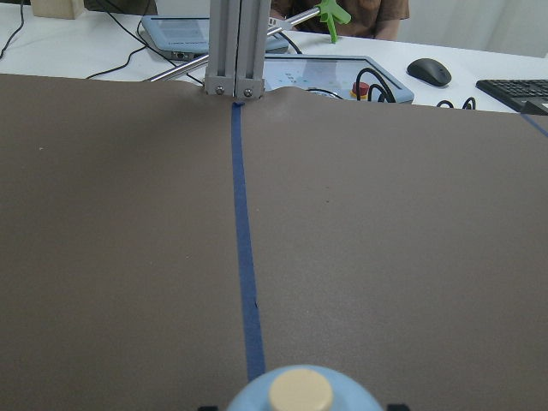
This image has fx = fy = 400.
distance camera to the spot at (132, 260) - 26 centimeters
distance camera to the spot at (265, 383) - 14 centimeters
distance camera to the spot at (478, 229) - 33 centimeters
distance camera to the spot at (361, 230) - 31 centimeters
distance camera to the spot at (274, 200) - 33 centimeters
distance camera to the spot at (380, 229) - 32 centimeters
